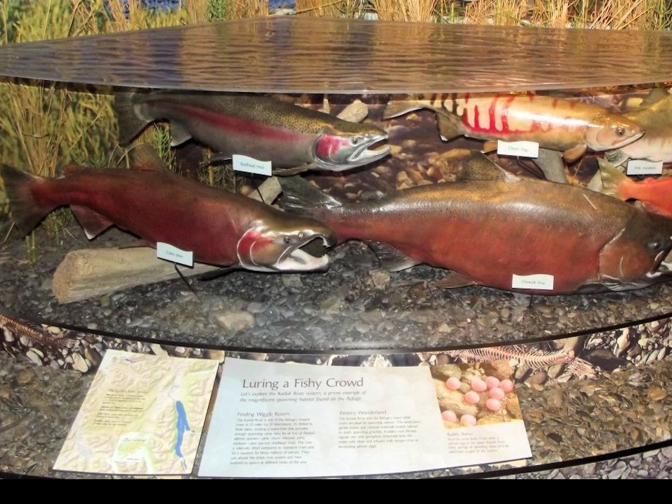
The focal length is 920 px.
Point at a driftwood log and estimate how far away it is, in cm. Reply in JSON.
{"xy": [113, 272], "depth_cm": 206.8}
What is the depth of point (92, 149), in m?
2.181
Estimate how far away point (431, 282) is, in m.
2.144
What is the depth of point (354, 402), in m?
1.929
